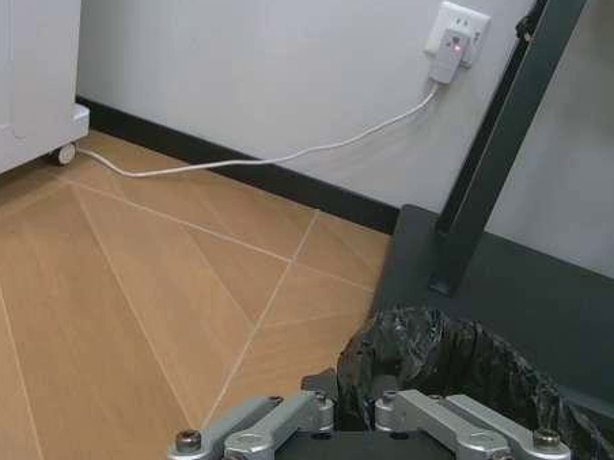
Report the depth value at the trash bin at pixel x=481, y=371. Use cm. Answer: about 26.8 cm
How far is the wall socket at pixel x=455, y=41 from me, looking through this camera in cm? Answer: about 90.9 cm
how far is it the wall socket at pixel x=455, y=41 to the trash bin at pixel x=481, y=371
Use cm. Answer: about 76.6 cm
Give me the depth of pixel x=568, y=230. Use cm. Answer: about 102.1 cm
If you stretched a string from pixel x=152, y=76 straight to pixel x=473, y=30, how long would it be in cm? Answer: about 61.2 cm
